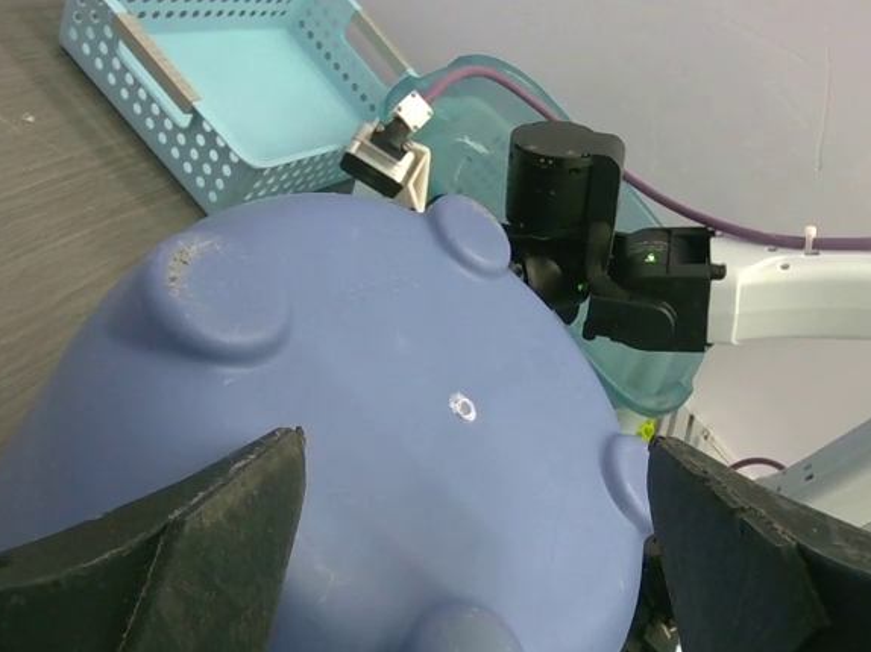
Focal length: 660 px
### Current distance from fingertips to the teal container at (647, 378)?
17.0 in

